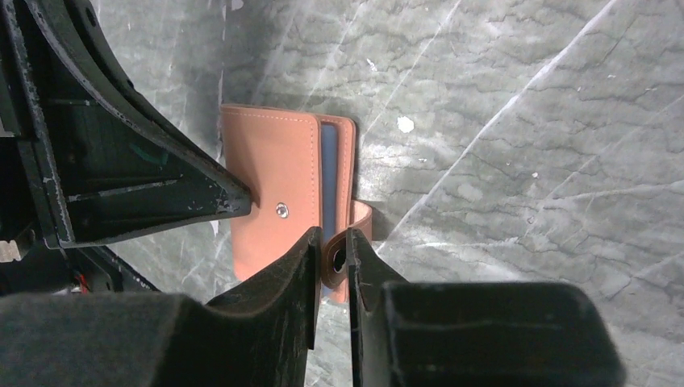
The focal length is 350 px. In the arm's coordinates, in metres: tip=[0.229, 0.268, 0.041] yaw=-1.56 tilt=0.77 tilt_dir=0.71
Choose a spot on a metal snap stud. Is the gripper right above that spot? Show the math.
Metal snap stud: pixel (281, 209)
Going straight down, the gripper lands at: (370, 213)
Gap right in the picture: about -0.045 m
Gap up in the picture: about -0.002 m
Picture right, in the arm's axes = (cos(yaw), sin(yaw)) = (cos(-1.56), sin(-1.56)) = (0.011, -1.000)
Picture up, in the arm's axes = (-sin(yaw), cos(yaw)) = (1.000, 0.011)
Move = gap right * picture right + gap up * picture up = -0.045 * (0.011, -1.000) + (-0.002) * (1.000, 0.011) = (-0.002, 0.045) m
Goal = tip + move = (0.229, 0.268) + (-0.002, 0.045) = (0.227, 0.313) m
Length of the move = sqrt((-0.002)^2 + 0.045^2) = 0.045 m
Lined up (within 0.02 m)? 0.045 >= 0.02, so no
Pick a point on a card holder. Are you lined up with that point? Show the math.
Card holder: pixel (272, 136)
Going straight down, the gripper lands at: (370, 213)
Gap right in the picture: about -0.047 m
Gap up in the picture: about 0.037 m
Picture right, in the arm's axes = (cos(yaw), sin(yaw)) = (cos(-1.56), sin(-1.56)) = (0.011, -1.000)
Picture up, in the arm's axes = (-sin(yaw), cos(yaw)) = (1.000, 0.011)
Move = gap right * picture right + gap up * picture up = -0.047 * (0.011, -1.000) + 0.037 * (1.000, 0.011) = (0.036, 0.047) m
Goal = tip + move = (0.229, 0.268) + (0.036, 0.047) = (0.265, 0.315) m
Length of the move = sqrt(0.036^2 + 0.047^2) = 0.059 m
Lined up (within 0.02 m)? 0.059 >= 0.02, so no
